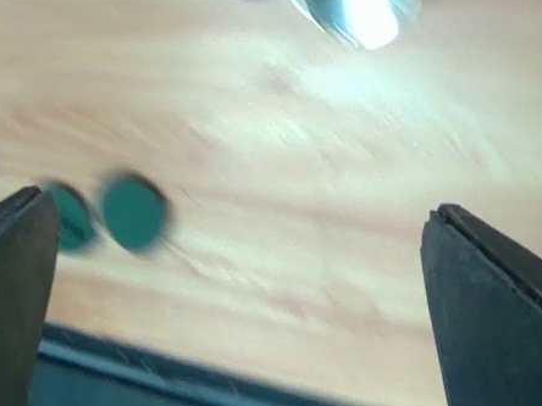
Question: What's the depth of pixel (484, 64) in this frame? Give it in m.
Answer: 0.368 metres

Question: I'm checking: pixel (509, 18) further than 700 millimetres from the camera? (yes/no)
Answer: no

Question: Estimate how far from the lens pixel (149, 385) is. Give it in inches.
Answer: 22.3 inches

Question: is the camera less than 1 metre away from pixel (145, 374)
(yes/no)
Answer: yes

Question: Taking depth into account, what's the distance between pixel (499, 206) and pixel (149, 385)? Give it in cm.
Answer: 29.0 centimetres

